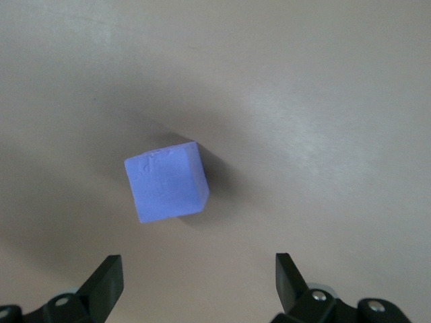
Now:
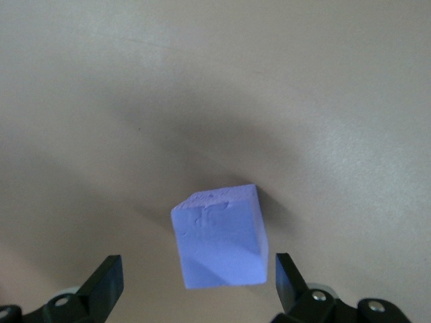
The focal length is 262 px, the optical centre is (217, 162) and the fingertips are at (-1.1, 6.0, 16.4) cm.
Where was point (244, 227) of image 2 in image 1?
[183, 169]
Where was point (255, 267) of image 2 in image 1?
[193, 200]
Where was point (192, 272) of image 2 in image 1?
[144, 209]
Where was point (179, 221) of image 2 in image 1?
[131, 168]
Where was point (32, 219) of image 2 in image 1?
out of view
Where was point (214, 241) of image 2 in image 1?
[160, 183]
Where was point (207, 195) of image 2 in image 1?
[155, 150]
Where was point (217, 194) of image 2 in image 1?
[163, 149]
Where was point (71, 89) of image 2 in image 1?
[25, 63]
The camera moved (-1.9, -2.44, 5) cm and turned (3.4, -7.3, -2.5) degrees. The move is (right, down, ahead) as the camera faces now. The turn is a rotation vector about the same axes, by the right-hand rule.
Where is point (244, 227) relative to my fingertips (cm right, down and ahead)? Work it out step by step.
Same point in image 1: (183, 169)
Lens distortion: small
With the camera's turn undone = (183, 169) rotated by (-3.4, 7.3, 2.5) degrees = (216, 184)
Shift in y = 184 - 227 = -43 px
Pixels from centre = 184 - 162 = 22 px
Depth = (focal length * move down - pixels from centre * move ahead) / shift = (262 * (-2.44) - 22 * 5) / (-43) = (-639.28 - 110) / (-43) = -749.28 / (-43) = 17.4 cm
Right of the camera = (x - centre x) * depth / focal length = (244 - 217) * 17.4 / 262 = 1.8 cm
Down from the camera = (y - centre y) * depth / focal length = (227 - 162) * 17.4 / 262 = 4.3 cm
Offset = (right, down, depth) - fingertips = (1.8, 4.3, 17.4) - (-1.1, 6.0, 16.4) = (2.9, -1.7, 1.0) cm
Between the fingers? maybe
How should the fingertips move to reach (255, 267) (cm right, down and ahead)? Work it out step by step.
Same point in image 1: (193, 200)
Lens distortion: small
With the camera's turn undone = (193, 200) rotated by (-3.4, 7.3, 2.5) degrees = (224, 215)
Shift in y = 215 - 267 = -52 px
Pixels from centre = 215 - 162 = 53 px
Depth = (focal length * move down - pixels from centre * move ahead) / shift = (262 * (-2.44) - 53 * 5) / (-52) = (-639.28 - 265) / (-52) = -904.28 / (-52) = 17.4 cm
Right of the camera = (x - centre x) * depth / focal length = (255 - 217) * 17.4 / 262 = 2.5 cm
Down from the camera = (y - centre y) * depth / focal length = (267 - 162) * 17.4 / 262 = 7.0 cm
Offset = (right, down, depth) - fingertips = (2.5, 7.0, 17.4) - (-1.1, 6.0, 16.4) = (3.6, 1.0, 1.0) cm
Between the fingers? maybe
